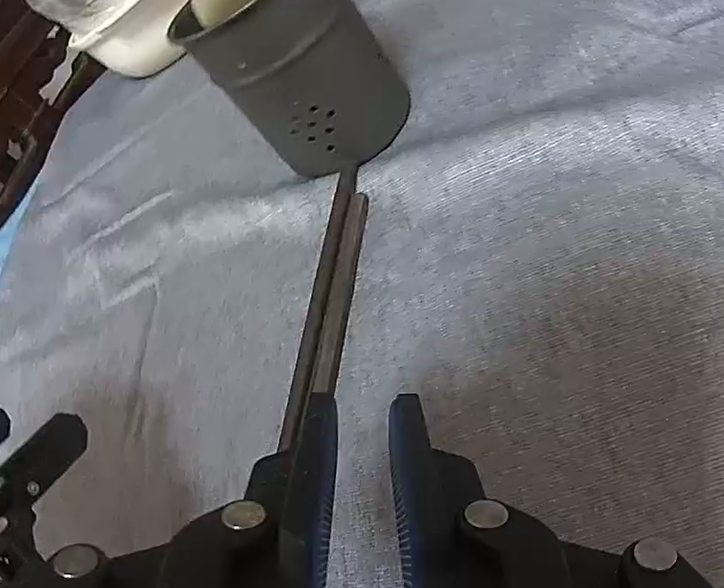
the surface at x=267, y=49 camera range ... 21 centimetres
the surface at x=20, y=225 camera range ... 48 centimetres
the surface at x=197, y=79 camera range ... 43 centimetres
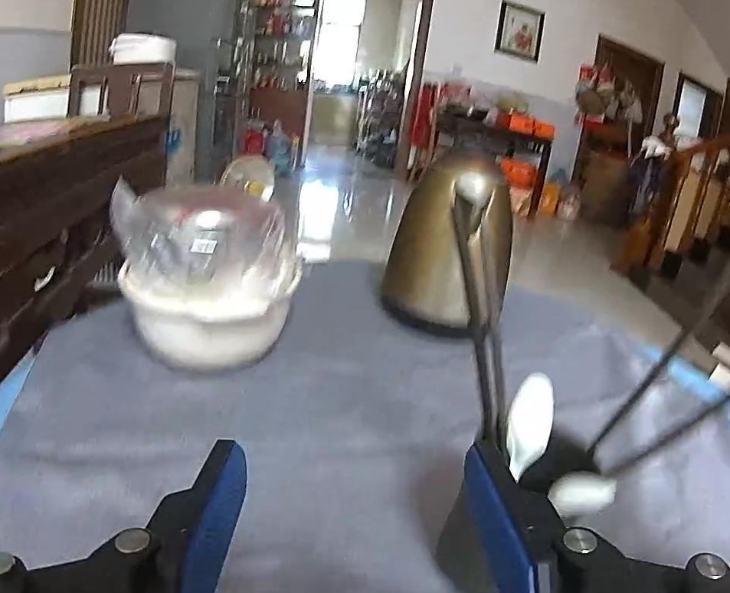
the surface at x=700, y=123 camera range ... 450 centimetres
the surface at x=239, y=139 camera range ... 354 centimetres
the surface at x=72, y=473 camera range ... 29 centimetres
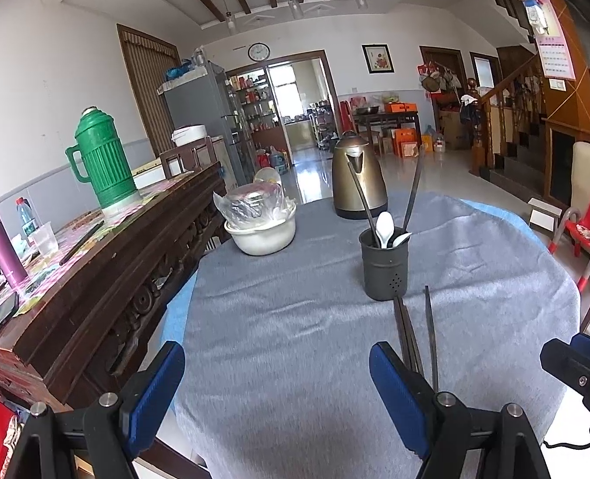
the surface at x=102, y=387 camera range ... 29 centimetres
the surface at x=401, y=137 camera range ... 393 centimetres
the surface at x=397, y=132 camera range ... 392 centimetres
